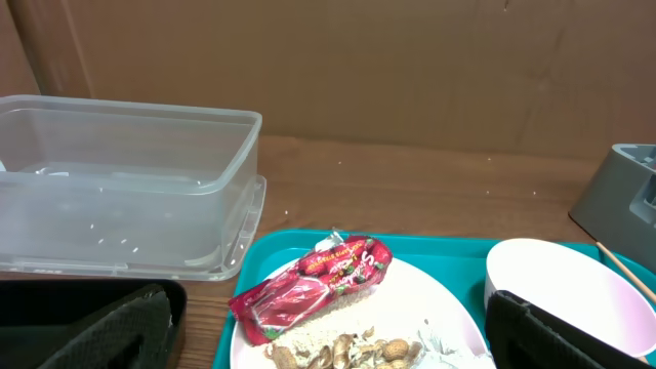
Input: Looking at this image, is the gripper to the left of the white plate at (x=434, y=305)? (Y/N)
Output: Y
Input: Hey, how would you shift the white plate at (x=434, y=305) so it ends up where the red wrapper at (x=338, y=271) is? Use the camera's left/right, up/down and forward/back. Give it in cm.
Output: left 8.2 / up 3.1 / back 0.4
